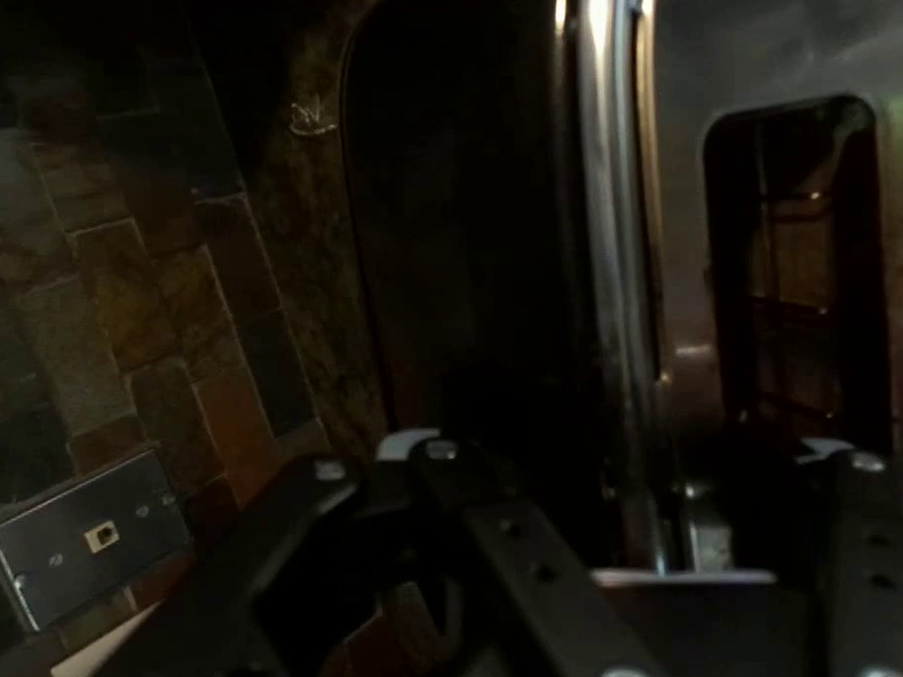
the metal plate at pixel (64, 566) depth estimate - 0.48 m.
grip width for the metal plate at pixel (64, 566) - 0.08 m.
